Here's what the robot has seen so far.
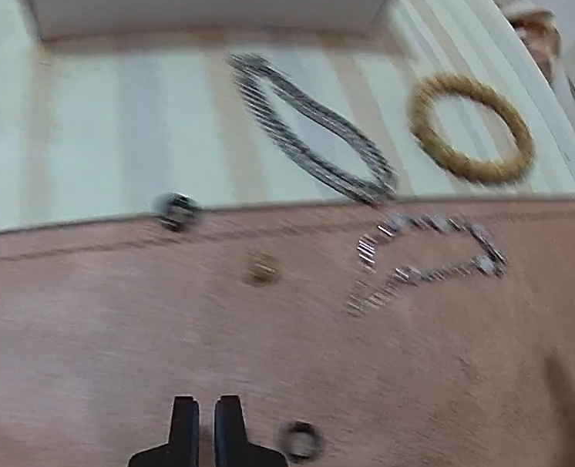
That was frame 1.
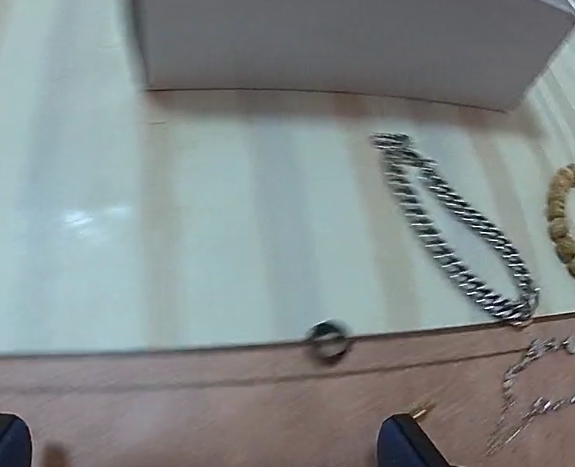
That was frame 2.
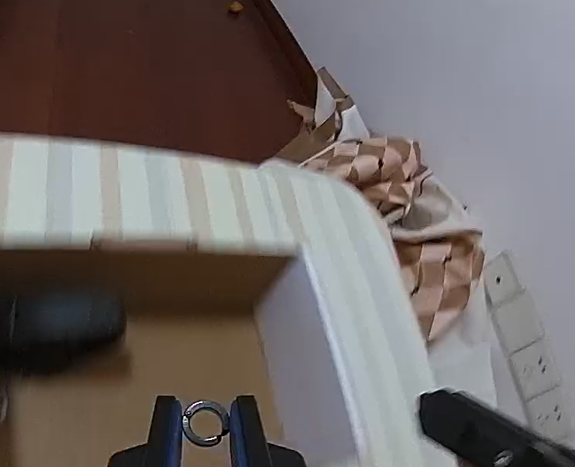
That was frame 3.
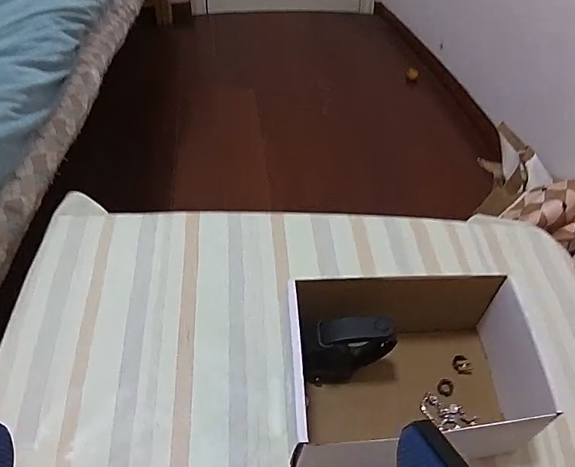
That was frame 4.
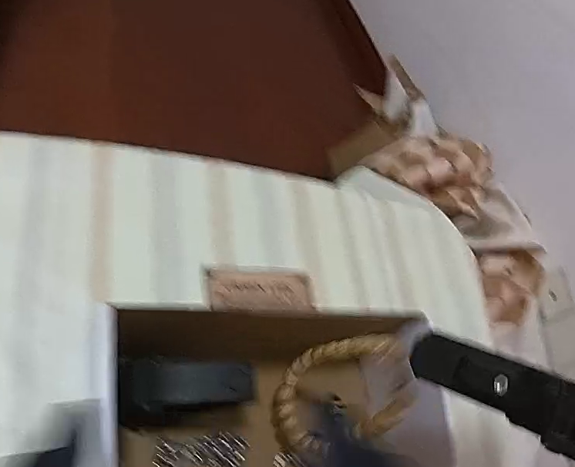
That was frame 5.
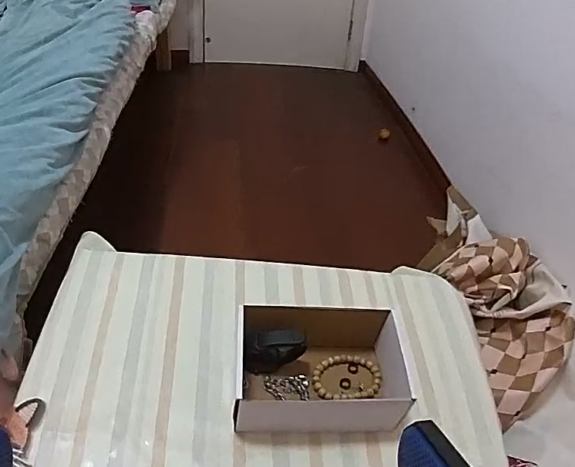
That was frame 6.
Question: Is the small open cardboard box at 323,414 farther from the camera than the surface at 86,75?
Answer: Nope

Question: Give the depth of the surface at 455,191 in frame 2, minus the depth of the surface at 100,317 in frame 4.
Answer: -18.8cm

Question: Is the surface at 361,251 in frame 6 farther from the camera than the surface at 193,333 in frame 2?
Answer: Yep

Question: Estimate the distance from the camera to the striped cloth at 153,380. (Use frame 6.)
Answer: 49.7cm

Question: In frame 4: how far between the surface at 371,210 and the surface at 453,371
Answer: 85.2cm

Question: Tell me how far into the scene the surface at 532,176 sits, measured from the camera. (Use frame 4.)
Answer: 95.5cm

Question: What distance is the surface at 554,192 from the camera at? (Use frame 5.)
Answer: 80.6cm

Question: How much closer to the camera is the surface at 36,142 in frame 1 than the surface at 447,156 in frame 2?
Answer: 3.0cm

